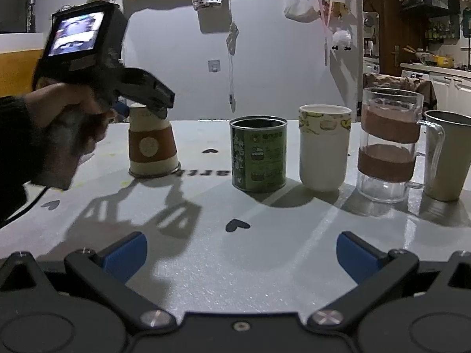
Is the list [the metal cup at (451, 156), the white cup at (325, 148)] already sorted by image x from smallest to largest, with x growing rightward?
no
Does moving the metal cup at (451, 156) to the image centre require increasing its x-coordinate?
no
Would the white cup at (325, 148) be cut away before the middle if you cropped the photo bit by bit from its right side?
yes
